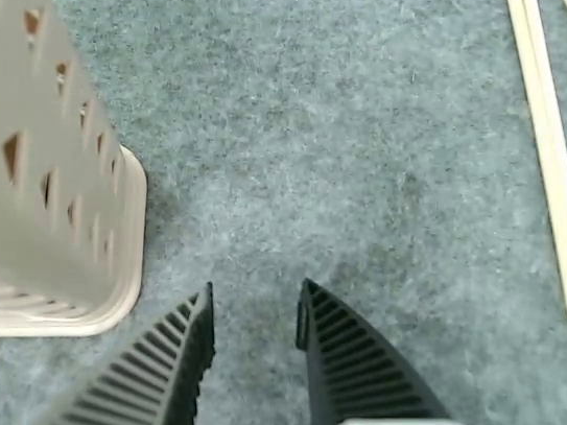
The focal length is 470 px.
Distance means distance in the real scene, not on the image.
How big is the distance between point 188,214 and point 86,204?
53 mm

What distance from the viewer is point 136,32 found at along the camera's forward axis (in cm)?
19.1

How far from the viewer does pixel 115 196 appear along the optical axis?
14.5 centimetres

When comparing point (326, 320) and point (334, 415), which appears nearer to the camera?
point (334, 415)

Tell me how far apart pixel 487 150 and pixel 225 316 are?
11.6 centimetres

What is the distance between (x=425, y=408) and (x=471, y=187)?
10.9 centimetres

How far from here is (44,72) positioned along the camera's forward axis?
9.5 cm

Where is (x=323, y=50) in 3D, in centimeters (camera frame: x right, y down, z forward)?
(1.6, -6.5, 19.4)

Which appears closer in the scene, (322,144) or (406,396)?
(406,396)

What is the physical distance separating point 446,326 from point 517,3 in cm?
13.7

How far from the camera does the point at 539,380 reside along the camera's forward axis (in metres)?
0.159

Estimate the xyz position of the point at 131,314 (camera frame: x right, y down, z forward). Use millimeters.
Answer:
(-52, 35, 157)

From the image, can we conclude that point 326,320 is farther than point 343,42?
No

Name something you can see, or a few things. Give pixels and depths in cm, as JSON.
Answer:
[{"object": "loose chopsticks", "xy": [549, 184], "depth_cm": 17.9}, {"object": "basket", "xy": [28, 184], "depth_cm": 8.8}]

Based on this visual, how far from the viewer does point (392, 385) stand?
97 millimetres

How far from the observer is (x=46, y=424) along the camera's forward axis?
77 mm

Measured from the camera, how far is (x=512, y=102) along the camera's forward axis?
18.9cm

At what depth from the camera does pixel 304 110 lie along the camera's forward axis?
0.608 ft
